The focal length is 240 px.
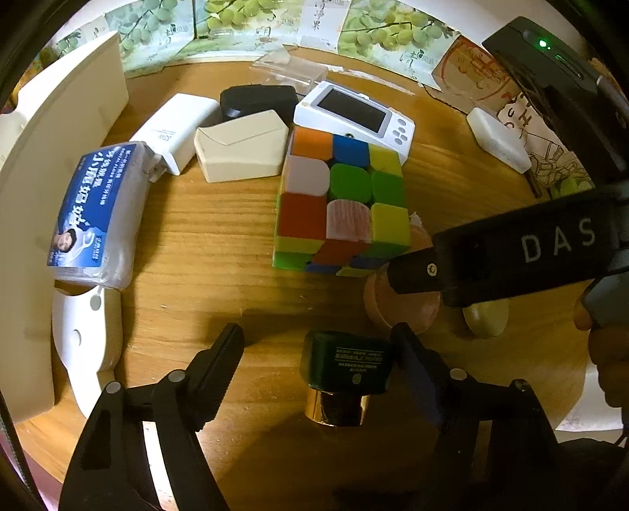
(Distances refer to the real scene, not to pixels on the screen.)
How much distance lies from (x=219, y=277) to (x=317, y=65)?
0.200 metres

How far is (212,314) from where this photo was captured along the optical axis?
12.0 cm

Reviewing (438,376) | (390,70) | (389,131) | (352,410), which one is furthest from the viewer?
(390,70)

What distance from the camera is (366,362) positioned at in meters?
0.092

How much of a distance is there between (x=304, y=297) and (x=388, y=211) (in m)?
0.067

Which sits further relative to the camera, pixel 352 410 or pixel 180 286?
pixel 180 286

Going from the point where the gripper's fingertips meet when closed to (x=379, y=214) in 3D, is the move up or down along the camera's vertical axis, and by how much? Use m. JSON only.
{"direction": "up", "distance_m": 0.054}

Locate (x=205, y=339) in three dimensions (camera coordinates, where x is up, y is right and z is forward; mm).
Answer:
(-41, -59, 116)

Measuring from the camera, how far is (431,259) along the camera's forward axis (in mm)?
90

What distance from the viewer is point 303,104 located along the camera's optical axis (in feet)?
0.480

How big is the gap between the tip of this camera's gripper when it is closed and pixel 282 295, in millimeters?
25

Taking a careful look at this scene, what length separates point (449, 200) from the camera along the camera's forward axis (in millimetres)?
183

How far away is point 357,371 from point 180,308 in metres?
0.097

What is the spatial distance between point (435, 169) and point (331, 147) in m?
0.143

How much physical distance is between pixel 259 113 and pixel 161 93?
135mm

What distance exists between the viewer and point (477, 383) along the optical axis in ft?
0.202

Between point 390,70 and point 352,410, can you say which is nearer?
point 352,410

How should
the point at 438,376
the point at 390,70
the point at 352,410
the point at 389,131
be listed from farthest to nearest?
the point at 390,70 → the point at 389,131 → the point at 352,410 → the point at 438,376

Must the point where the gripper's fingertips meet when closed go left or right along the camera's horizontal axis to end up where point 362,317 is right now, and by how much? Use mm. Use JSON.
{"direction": "right", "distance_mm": 28}

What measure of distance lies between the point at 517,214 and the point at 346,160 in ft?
0.238

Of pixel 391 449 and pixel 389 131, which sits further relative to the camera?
pixel 389 131

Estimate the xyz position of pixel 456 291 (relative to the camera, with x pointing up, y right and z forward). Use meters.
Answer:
(-0.007, 0.037, 0.055)

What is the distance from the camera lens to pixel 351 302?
13.9 cm

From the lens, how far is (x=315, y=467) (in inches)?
4.14

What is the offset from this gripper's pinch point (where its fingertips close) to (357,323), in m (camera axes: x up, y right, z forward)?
(-0.001, 0.025, 0.005)

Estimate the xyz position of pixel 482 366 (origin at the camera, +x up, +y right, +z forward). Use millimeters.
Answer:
(-83, 134, 146)

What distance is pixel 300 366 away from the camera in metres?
0.117
